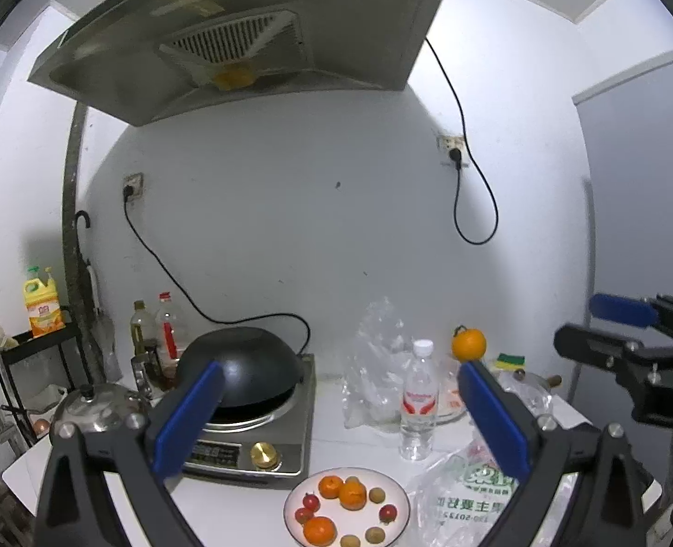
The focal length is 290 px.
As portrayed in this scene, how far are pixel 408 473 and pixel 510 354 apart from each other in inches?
23.24

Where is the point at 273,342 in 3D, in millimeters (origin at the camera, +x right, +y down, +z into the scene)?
(-141, 154, 608)

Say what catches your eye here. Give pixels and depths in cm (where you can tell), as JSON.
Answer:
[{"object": "water bottle", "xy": [418, 400]}, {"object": "black wok", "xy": [241, 370], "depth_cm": 50.8}, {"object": "range hood", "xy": [230, 53], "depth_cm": 47.6}]

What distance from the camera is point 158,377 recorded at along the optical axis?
642 millimetres

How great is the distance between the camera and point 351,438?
0.50m

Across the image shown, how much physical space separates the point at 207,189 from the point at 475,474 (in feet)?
3.06

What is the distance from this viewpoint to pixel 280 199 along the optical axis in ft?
2.42

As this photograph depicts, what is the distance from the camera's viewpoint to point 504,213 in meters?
0.73

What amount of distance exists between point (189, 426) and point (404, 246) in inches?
28.27

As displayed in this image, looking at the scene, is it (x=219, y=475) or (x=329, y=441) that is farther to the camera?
(x=329, y=441)

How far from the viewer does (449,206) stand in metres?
0.73

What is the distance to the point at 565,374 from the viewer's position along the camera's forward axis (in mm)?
775

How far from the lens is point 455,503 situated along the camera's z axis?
298 mm

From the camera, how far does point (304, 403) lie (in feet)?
1.68

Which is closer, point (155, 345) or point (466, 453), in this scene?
point (466, 453)

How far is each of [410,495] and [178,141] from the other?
3.443 ft

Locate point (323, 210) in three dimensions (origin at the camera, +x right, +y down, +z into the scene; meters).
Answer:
(-0.034, -0.165, 0.739)
